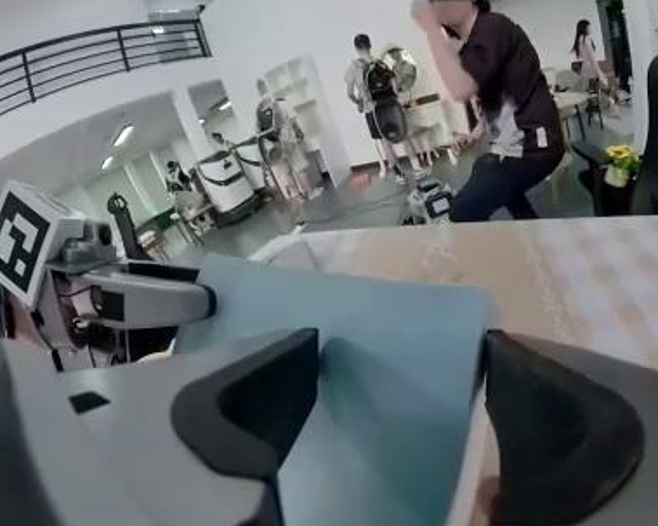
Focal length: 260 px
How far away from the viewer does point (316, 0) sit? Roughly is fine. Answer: Somewhere near 2.3 m.
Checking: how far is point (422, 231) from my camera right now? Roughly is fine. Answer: Maybe 0.5 m.
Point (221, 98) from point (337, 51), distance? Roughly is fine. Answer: About 4.9 m apart.
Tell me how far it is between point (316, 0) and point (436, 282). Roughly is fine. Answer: roughly 3.8 m
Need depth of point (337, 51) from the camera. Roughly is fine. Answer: Around 2.7 m.
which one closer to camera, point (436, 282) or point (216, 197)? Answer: That's point (436, 282).
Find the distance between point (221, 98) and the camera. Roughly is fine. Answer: Depth: 6.2 m.
